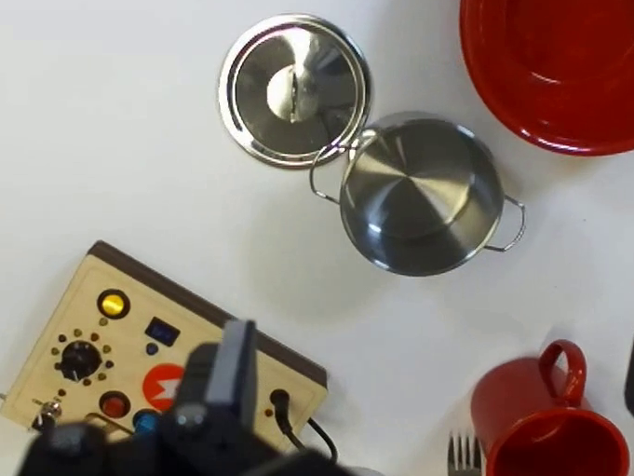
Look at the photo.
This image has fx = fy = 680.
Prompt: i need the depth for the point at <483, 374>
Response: 50.4 centimeters.

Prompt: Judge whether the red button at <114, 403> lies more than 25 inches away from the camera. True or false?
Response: False.

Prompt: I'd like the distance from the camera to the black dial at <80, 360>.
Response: 47.3 centimeters.

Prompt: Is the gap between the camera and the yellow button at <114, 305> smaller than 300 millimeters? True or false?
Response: False.

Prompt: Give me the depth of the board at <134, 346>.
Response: 47.4 centimeters.

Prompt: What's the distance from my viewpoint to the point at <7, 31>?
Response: 44.2 centimeters.

